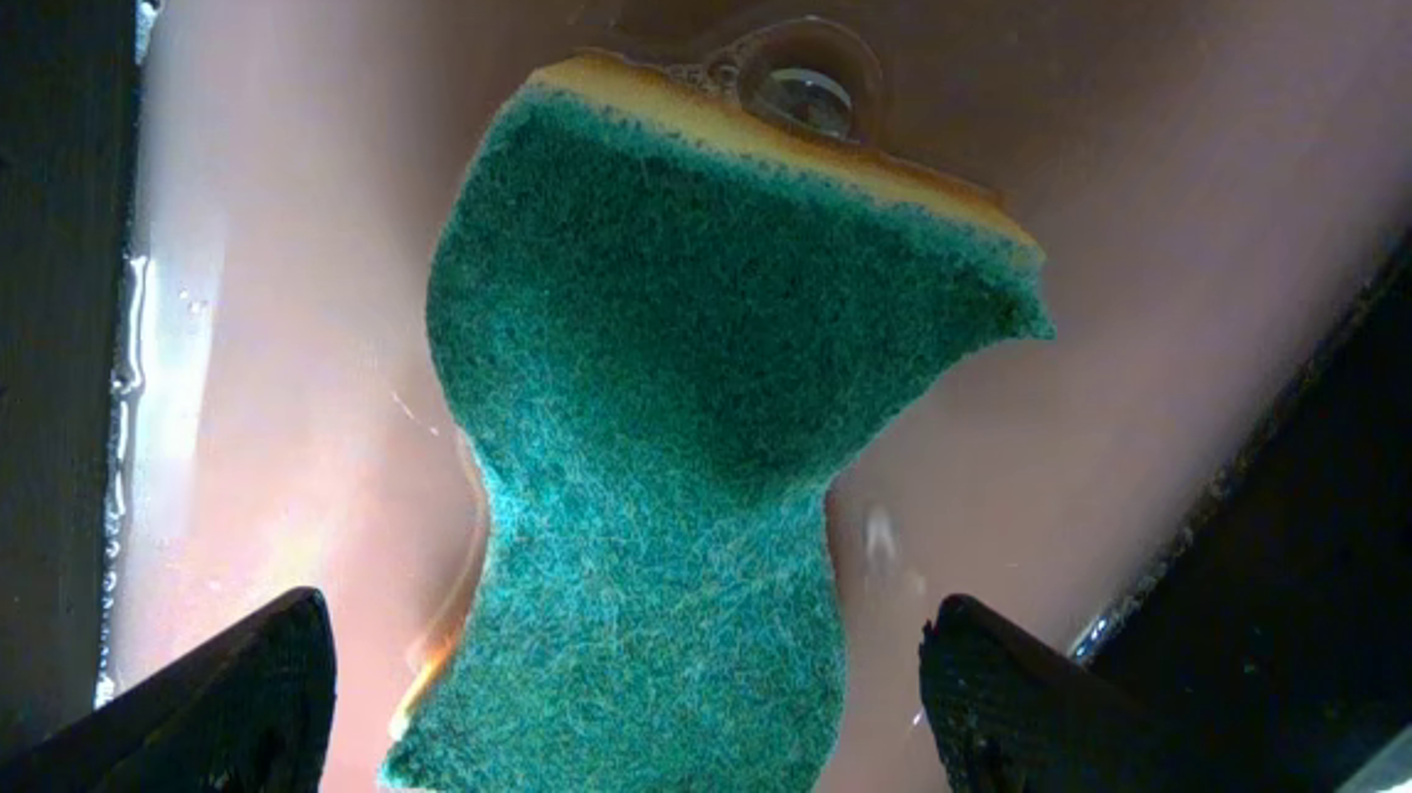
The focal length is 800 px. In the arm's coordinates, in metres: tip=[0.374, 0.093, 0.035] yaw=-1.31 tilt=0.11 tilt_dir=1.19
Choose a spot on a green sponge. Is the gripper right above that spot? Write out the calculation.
Green sponge: at (696, 422)
Where the gripper would land: (633, 557)
Gap right in the picture ≈ 0.007 m
Gap up in the picture ≈ 0.022 m
Picture right, in the arm's axes = (cos(yaw), sin(yaw)) = (cos(-1.31), sin(-1.31)) = (0.258, -0.966)
Picture up, in the arm's axes = (-sin(yaw), cos(yaw)) = (0.966, 0.258)
Move = gap right × picture right + gap up × picture up = 0.007 × (0.258, -0.966) + 0.022 × (0.966, 0.258) = (0.023, -0.001) m
New position = tip + move = (0.374, 0.093) + (0.023, -0.001) = (0.397, 0.092) m
Length of the move = √(0.023² + (-0.001)²) = 0.023 m
Lined up (within 0.02 m)? 0.023 ≥ 0.02, so no
